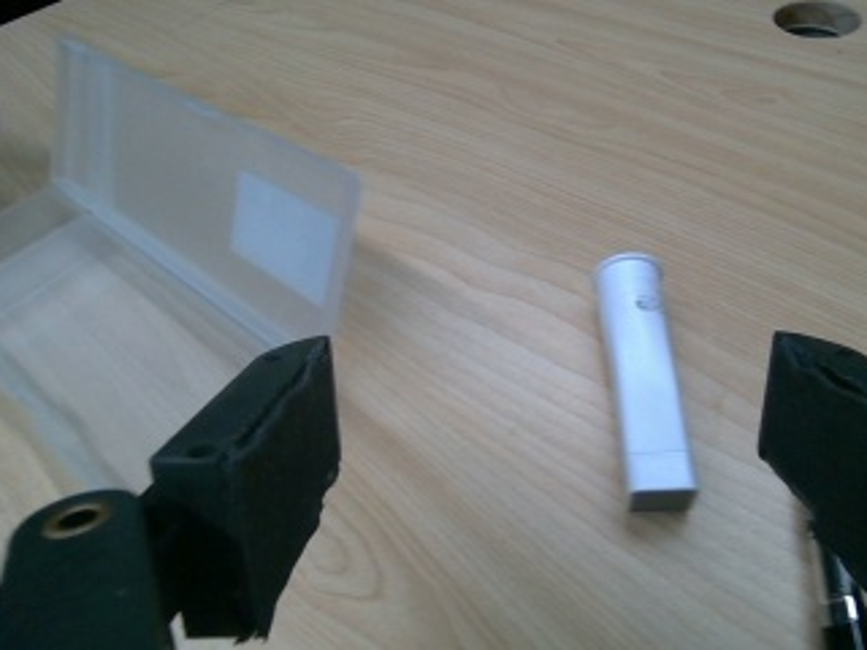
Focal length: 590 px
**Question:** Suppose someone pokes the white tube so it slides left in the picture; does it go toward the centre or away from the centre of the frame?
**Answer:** toward the centre

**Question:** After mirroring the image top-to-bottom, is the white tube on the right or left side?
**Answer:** right

